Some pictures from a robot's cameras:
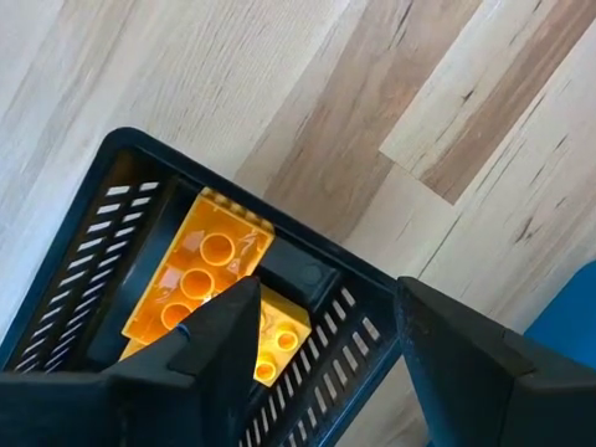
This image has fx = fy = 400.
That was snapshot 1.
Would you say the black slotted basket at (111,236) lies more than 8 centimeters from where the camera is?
yes

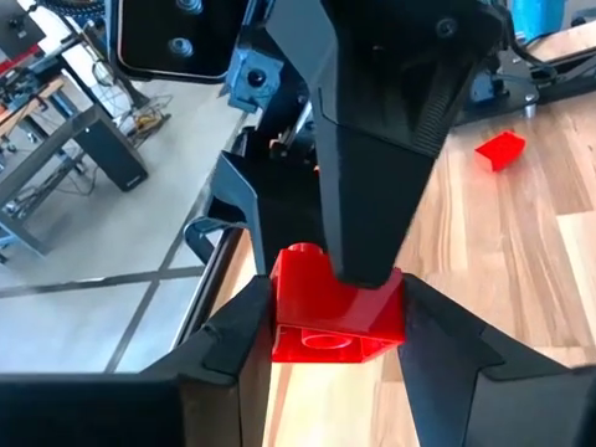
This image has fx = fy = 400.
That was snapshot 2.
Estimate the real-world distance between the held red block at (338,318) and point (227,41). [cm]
about 11.4 centimeters

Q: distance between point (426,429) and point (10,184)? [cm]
about 376.6 centimeters

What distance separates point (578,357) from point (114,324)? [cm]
about 224.4 centimeters

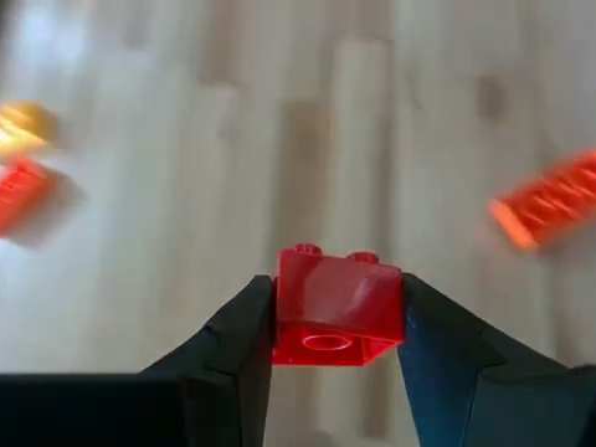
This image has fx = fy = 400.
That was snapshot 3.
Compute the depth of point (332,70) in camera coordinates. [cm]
about 31.3 centimeters

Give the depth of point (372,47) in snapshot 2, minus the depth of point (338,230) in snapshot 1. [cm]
-8.1 centimeters

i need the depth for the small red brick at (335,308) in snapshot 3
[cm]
about 9.2 centimeters

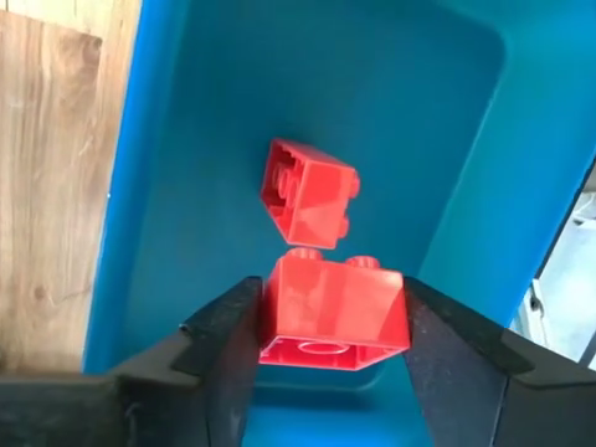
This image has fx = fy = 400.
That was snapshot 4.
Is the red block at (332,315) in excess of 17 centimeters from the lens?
no

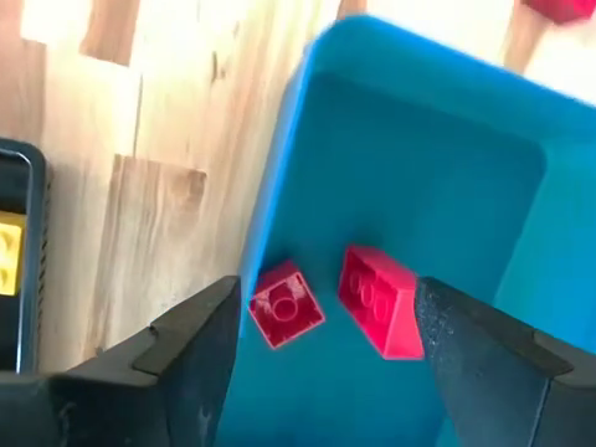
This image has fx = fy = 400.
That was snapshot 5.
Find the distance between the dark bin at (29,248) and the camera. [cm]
about 14.2 centimeters

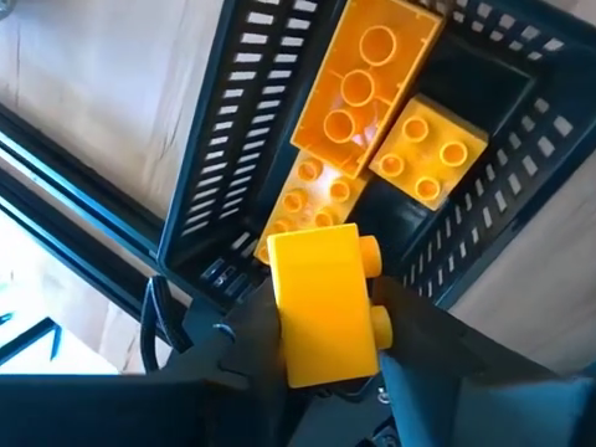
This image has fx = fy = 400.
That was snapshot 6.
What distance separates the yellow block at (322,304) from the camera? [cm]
about 8.4 centimeters

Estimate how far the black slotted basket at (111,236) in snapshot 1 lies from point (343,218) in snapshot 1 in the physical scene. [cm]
about 9.5 centimeters

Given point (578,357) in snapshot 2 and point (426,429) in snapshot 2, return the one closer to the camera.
point (426,429) in snapshot 2

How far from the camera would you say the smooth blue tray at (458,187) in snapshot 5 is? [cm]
about 23.7 centimeters

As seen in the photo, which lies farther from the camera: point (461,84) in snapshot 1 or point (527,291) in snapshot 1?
point (527,291) in snapshot 1

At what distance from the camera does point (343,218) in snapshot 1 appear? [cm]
about 18.0 centimeters

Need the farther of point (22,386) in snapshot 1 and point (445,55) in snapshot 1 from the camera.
point (445,55) in snapshot 1

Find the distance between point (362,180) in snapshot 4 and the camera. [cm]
about 22.3 centimeters

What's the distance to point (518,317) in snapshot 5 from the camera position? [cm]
about 24.8 centimeters

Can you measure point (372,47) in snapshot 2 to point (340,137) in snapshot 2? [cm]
about 2.9 centimeters

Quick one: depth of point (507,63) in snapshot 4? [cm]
about 21.8 centimeters

